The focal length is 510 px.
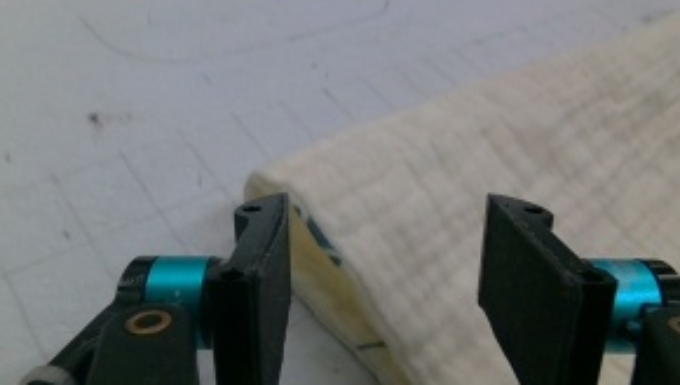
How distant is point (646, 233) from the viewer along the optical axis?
0.19 meters

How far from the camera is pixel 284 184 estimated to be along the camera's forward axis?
134mm

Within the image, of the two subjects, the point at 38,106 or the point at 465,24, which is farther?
the point at 465,24

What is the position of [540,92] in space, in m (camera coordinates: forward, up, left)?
(0.216, 0.042, -0.084)

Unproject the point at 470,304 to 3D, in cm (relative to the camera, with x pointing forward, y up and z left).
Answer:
(14.1, -3.1, -3.6)

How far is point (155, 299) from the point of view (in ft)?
0.25

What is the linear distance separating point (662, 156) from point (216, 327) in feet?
0.74

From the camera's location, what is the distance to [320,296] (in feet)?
0.45

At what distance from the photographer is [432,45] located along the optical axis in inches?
9.44

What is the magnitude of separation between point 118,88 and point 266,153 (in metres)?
0.06

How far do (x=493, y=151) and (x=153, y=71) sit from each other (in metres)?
0.12

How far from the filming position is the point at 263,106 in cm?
18.3

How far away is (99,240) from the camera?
13.3cm

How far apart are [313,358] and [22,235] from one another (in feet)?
0.26

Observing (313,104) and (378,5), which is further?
(378,5)

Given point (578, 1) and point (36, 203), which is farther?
point (578, 1)

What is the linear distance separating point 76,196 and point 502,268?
114 millimetres

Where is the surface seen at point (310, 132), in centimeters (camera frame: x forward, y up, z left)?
(18.0, 2.1, 1.0)

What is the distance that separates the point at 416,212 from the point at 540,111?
8.9cm

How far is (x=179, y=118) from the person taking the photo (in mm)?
169

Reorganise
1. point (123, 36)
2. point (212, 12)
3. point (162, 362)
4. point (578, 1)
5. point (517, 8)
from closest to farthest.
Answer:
1. point (162, 362)
2. point (123, 36)
3. point (212, 12)
4. point (517, 8)
5. point (578, 1)

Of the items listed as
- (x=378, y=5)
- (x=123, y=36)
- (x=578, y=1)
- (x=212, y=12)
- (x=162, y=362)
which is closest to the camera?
(x=162, y=362)

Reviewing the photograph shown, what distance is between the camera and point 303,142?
176mm
